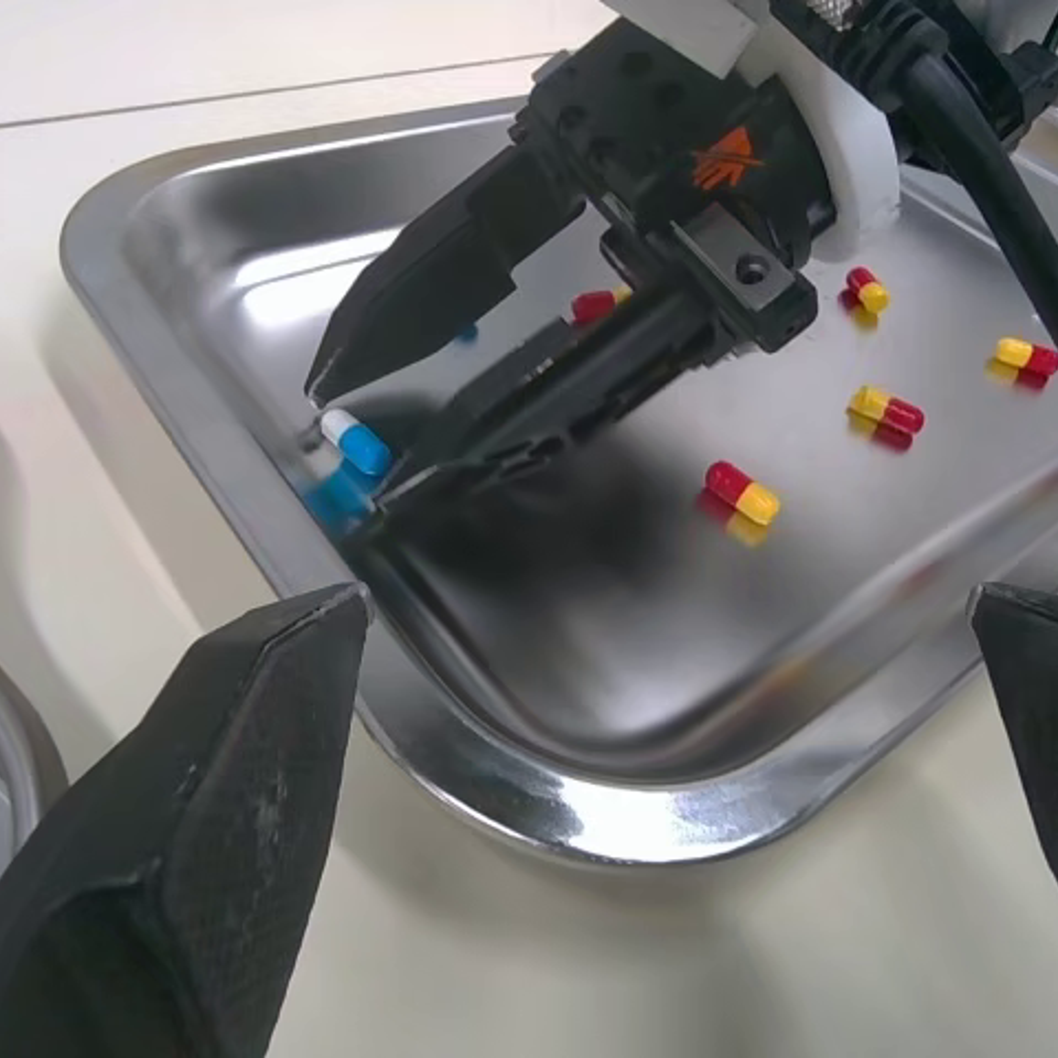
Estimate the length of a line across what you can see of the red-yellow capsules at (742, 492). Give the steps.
Physical span ≈ 1.8 cm
Edges: (708, 469), (775, 515)
Span in pixels = √((775 − 708)² + (515 − 469)²) = 81 px
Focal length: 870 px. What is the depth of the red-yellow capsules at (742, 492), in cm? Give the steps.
Depth = focal length × physical span / span in pixels = 870 × 1.8 / 81 = 19.3 cm
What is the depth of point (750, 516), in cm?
19.2
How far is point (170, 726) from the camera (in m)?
0.066
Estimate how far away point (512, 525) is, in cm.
18.1
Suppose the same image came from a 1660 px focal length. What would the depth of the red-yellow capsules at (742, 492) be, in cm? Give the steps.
Depth = focal length × physical span / span in pixels = 1660 × 1.8 / 81 = 36.9 cm
